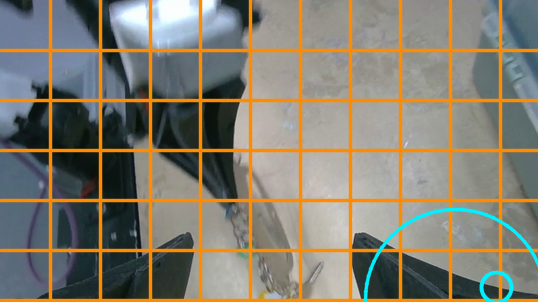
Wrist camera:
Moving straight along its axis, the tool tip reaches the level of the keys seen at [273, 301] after 4.6 cm.
